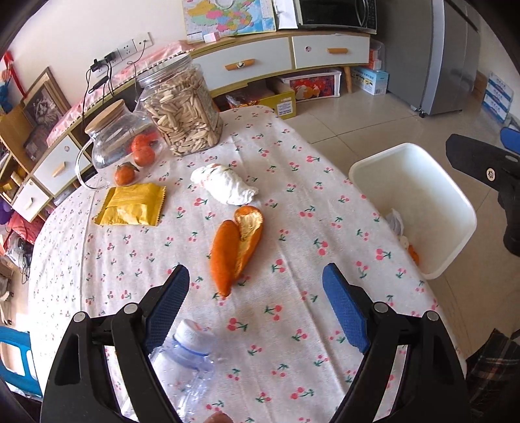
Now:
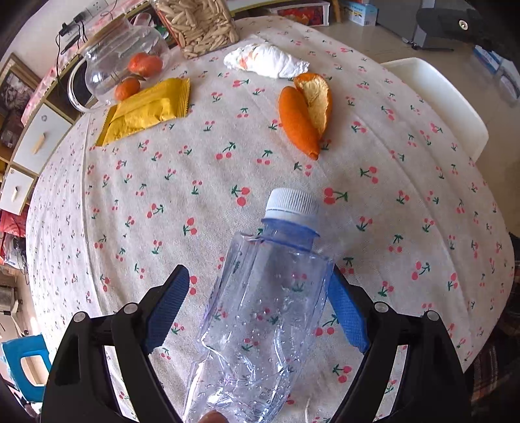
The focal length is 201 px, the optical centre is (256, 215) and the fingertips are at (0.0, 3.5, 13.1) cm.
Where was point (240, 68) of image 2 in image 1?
[202, 187]
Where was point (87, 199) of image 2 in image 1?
[84, 263]
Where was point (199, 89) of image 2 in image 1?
[171, 199]
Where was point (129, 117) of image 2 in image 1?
[120, 209]
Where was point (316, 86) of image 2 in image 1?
[253, 219]
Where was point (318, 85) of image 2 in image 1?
[255, 219]
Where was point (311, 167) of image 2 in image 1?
[225, 299]
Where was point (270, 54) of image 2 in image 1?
[221, 181]
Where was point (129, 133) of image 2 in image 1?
[119, 223]
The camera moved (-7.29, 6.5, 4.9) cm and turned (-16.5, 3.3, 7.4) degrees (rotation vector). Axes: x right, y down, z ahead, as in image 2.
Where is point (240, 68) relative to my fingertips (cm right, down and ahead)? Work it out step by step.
In image 1: (202, 187)
Lens distortion: too large to triangulate
Depth ~ 17.5 cm
Right of the camera ~ -1.7 cm
Down from the camera ~ -15.9 cm
From the fingertips = (right, down, depth) - fingertips = (-1.7, -15.9, 17.5) - (0.0, 3.5, 13.1) = (-1.7, -19.4, 4.4) cm
Between the fingers? no
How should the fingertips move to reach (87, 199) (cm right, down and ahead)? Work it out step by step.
In image 1: (84, 263)
Lens distortion: too large to triangulate
Depth ~ 17.9 cm
Right of the camera ~ -20.6 cm
Down from the camera ~ -1.9 cm
From the fingertips = (right, down, depth) - fingertips = (-20.6, -1.9, 17.9) - (0.0, 3.5, 13.1) = (-20.6, -5.4, 4.8) cm
Between the fingers? no
